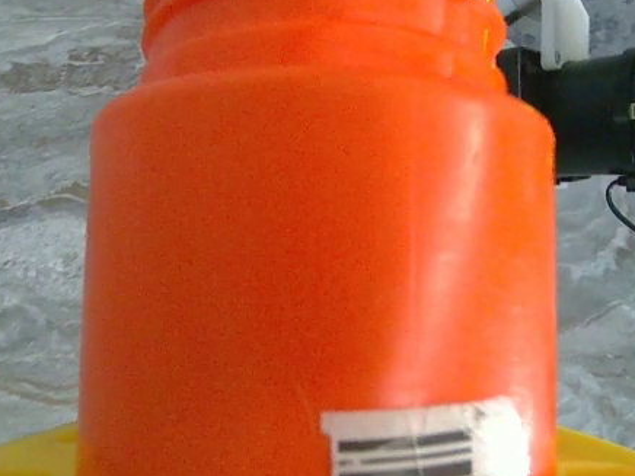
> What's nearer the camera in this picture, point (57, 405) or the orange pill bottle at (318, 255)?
orange pill bottle at (318, 255)
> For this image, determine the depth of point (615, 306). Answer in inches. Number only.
17.3
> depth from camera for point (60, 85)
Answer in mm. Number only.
356
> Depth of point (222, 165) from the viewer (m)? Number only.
0.048
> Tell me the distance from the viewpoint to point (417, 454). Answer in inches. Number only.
1.9
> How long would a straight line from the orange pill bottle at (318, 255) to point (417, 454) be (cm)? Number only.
1.8
